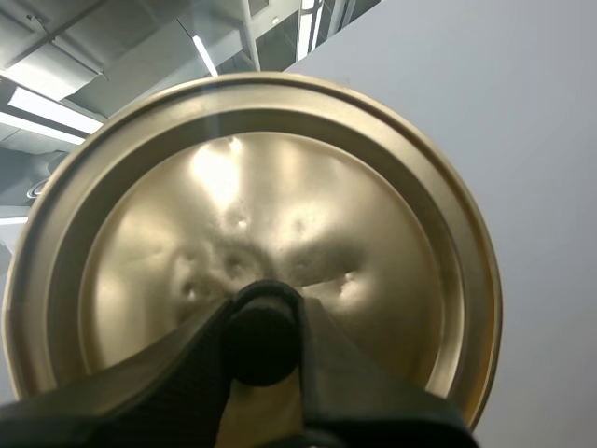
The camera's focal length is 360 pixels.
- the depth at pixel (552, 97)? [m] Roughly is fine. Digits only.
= 0.38
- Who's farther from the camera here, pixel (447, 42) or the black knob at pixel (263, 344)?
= pixel (447, 42)
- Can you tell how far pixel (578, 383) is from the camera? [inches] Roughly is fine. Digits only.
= 15
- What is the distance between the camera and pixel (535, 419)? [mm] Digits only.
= 379
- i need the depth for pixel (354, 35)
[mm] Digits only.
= 412
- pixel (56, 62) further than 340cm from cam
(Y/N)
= N
